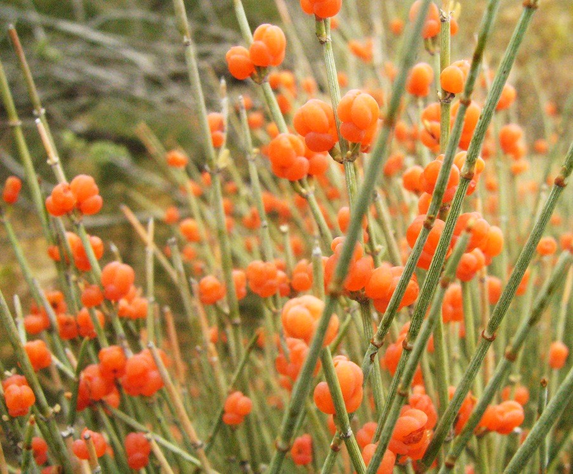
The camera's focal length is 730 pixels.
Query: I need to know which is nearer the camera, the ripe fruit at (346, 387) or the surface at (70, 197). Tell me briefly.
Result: The ripe fruit at (346, 387), it seems.
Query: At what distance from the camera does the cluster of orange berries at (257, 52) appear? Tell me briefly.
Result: 12.1 cm, roughly.
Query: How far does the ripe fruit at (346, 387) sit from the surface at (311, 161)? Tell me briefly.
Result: I'd say 4.1 cm.
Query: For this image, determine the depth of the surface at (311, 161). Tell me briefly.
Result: It's about 12.6 cm away.
